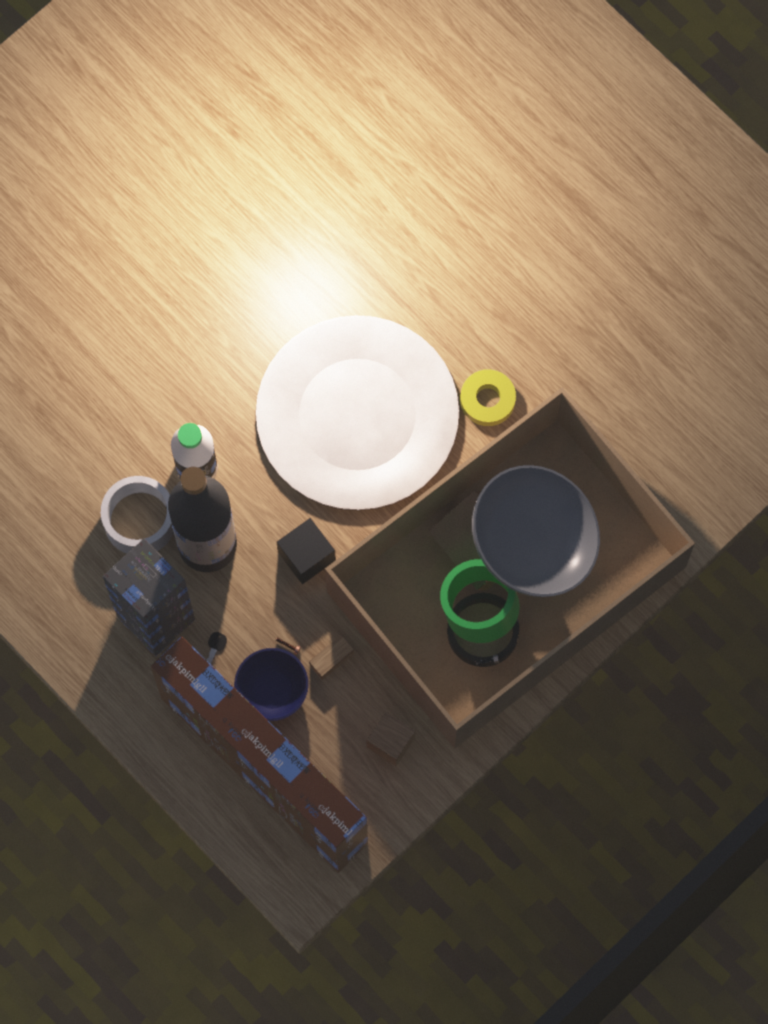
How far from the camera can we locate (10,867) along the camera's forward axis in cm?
464.6

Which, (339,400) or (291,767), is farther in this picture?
(339,400)

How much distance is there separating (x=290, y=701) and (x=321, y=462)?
31.7 cm

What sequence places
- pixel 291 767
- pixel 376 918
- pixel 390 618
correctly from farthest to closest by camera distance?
1. pixel 376 918
2. pixel 390 618
3. pixel 291 767

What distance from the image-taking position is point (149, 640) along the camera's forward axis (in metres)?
3.88

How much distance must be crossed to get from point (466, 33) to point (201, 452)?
2.356 feet

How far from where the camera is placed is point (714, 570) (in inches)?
187.63

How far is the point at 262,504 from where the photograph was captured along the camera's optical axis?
4009 mm

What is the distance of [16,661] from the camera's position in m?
4.73

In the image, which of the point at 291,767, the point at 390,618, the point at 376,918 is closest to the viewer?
the point at 291,767

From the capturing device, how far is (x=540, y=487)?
12.814ft

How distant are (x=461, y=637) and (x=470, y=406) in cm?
32.0

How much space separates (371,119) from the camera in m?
4.15

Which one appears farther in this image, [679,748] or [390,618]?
[679,748]

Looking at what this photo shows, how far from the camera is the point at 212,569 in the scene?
3.97 m

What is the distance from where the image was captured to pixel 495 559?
387.0 centimetres

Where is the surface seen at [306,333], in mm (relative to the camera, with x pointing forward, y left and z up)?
(4055, 101, 232)

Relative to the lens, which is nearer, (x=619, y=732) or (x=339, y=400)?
(x=339, y=400)

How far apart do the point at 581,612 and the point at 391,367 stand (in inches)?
16.03

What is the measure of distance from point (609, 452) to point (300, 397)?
419 millimetres

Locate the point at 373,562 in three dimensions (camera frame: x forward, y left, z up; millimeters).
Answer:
(3985, 13, -65)

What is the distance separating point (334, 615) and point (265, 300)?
0.43 m

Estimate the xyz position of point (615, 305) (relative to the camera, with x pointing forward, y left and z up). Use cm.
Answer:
(408.1, -30.3, 27.0)
